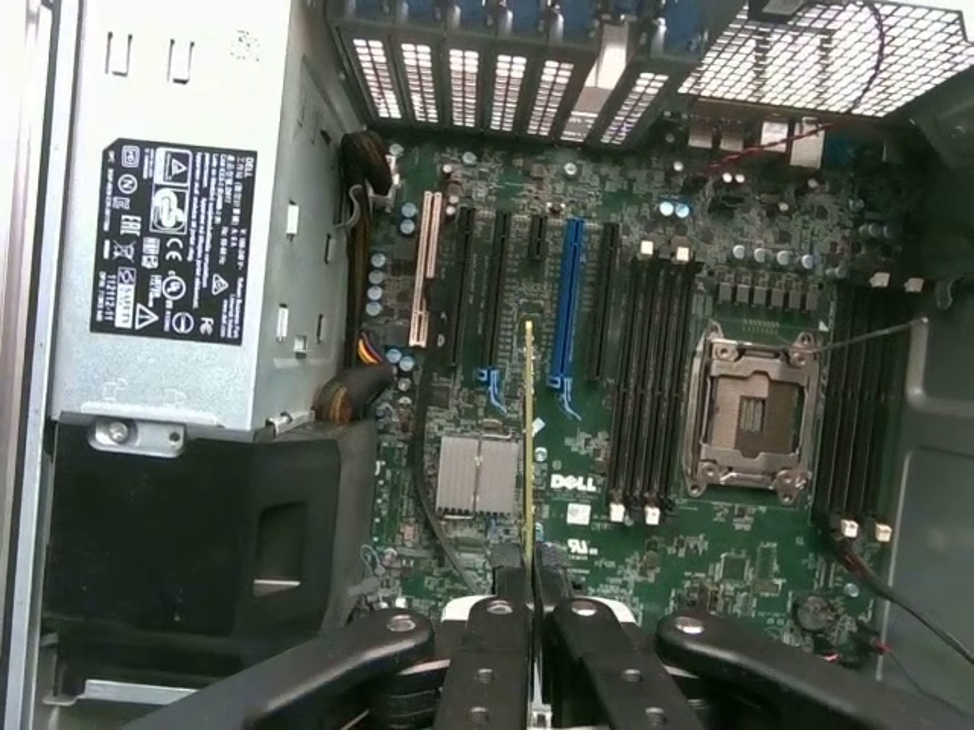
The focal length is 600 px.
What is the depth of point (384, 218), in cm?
34.0
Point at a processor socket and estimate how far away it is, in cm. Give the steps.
Pixel: (752, 391)
Edges: (745, 485), (757, 344)
Size in pixels = sqrt((757 - 745)**2 + (485 - 344)**2) = 142 px
Actual size ~ 8.2 cm
Distance from the camera = focal length * actual size / size in pixels = 600 * 8.2 / 142 = 34.6 cm
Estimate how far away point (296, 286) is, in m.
0.238
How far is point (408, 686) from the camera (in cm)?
9.2
